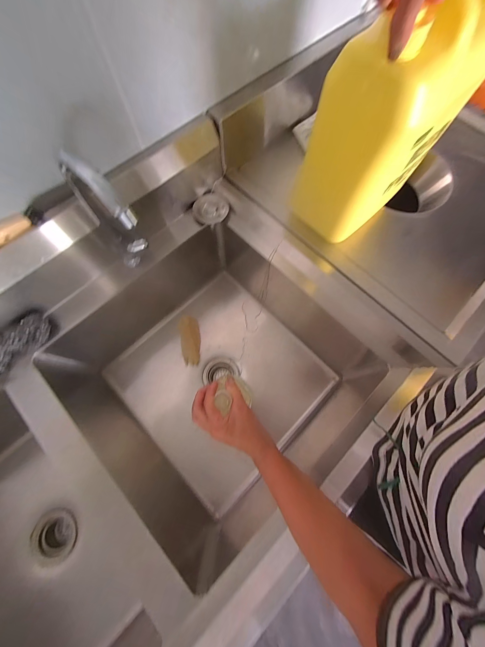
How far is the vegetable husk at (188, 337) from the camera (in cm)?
71.3
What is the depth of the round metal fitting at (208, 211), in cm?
56.8
